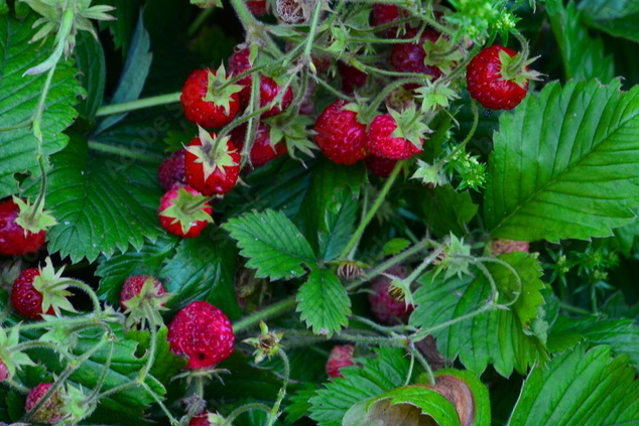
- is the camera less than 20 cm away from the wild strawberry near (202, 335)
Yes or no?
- no
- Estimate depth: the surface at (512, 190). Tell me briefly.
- Close to 27 cm.
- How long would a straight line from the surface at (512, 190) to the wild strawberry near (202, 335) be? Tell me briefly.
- I get 7 cm.
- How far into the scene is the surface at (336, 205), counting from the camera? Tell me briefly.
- Its depth is about 27 cm.
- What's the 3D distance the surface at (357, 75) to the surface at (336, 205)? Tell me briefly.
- Best guess: 3 cm.
